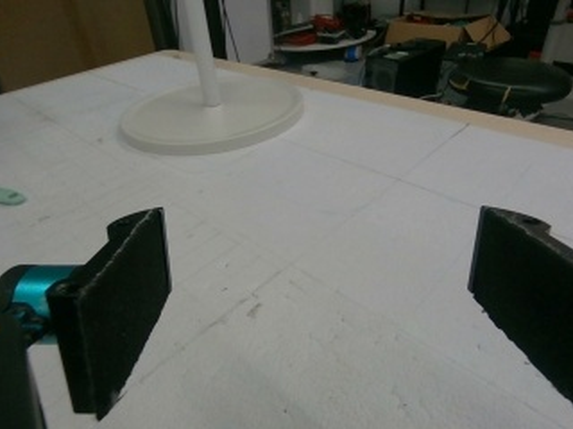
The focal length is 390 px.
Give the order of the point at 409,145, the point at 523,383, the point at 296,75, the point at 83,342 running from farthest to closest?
the point at 296,75 > the point at 409,145 > the point at 523,383 > the point at 83,342

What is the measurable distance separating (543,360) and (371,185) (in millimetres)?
231

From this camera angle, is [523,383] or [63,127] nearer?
[523,383]

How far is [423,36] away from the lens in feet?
6.83

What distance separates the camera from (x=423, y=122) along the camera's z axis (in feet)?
1.27

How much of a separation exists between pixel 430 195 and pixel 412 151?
0.234ft

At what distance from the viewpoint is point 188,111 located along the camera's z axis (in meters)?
0.43

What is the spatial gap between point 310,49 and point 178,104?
201.3 centimetres

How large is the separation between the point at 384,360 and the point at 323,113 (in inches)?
11.98

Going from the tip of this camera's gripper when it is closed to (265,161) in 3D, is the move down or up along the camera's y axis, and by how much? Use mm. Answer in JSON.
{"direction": "up", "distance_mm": 53}

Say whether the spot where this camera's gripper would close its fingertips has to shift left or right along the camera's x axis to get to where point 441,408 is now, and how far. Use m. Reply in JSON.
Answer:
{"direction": "right", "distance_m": 0.057}

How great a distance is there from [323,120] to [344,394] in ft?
0.99

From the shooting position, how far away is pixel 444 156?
32.9 cm

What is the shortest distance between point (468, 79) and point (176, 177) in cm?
100.7

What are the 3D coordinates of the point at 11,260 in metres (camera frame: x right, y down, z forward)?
(-0.187, 0.031, 0.259)

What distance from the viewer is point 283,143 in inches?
14.70

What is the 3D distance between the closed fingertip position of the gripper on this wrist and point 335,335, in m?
0.10

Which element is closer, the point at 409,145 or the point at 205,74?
the point at 409,145

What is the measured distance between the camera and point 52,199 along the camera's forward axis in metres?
0.32

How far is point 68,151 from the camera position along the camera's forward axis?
40.1cm

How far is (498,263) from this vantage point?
91mm

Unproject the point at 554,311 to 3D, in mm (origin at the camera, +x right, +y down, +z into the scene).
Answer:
(51, 19, 75)

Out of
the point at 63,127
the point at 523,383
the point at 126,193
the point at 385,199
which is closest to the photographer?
the point at 523,383

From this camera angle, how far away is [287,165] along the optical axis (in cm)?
33.8

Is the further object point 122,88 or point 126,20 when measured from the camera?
point 126,20

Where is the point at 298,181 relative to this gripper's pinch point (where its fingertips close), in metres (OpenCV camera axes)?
(0.003, -0.033, 0.201)

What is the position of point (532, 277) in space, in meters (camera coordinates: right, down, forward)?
(0.051, 0.013, 0.081)
